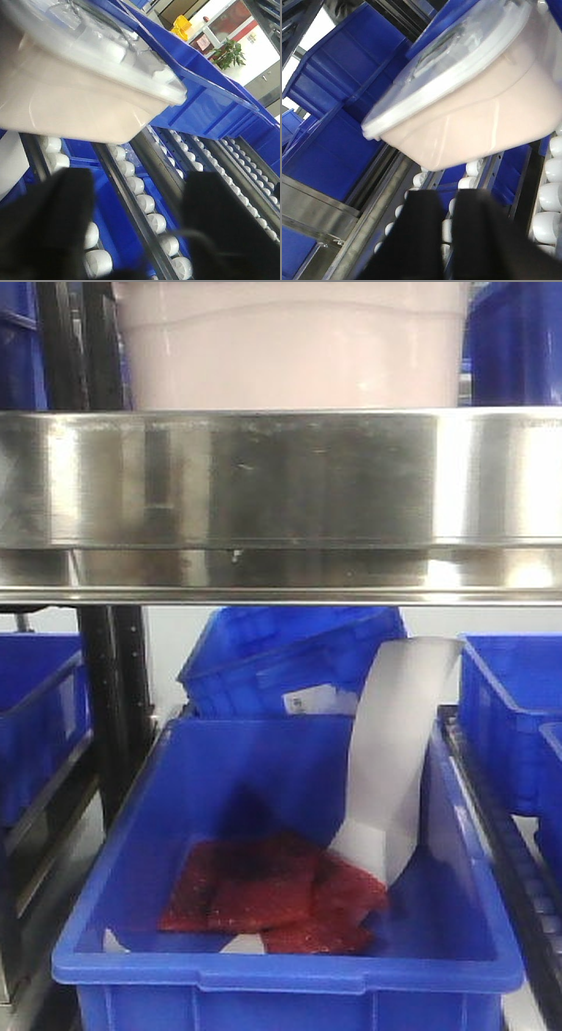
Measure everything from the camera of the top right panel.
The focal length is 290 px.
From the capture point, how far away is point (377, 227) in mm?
602

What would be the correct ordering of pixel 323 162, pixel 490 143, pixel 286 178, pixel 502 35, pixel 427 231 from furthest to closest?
pixel 323 162, pixel 286 178, pixel 490 143, pixel 502 35, pixel 427 231

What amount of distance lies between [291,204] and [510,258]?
1.872 feet

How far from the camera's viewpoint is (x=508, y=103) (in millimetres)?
295

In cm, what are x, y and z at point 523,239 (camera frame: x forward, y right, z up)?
(7.7, 2.7, -2.7)

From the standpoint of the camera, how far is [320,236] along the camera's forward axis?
0.618m

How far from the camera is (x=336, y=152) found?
786mm

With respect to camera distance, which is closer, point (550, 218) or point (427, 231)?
point (427, 231)

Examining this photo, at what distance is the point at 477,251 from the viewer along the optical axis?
7.7 cm

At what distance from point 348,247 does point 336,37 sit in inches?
23.65

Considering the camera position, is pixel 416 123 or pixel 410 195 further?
pixel 416 123

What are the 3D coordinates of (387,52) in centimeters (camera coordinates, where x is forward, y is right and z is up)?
(92.3, -10.9, 28.0)

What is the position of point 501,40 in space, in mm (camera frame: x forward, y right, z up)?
(251, 71, 89)

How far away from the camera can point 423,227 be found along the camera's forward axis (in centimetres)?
8.8

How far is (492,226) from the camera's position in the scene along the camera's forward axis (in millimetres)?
85

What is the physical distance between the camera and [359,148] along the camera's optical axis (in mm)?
826

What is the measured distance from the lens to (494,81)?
27.5 cm

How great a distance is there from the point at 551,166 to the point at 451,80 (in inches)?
6.46

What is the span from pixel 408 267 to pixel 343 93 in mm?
842

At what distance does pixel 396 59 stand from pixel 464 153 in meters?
0.621

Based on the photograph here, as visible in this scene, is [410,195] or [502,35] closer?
[410,195]

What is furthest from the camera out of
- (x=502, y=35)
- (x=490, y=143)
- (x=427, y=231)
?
(x=490, y=143)

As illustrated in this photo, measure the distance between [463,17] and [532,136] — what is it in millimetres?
244
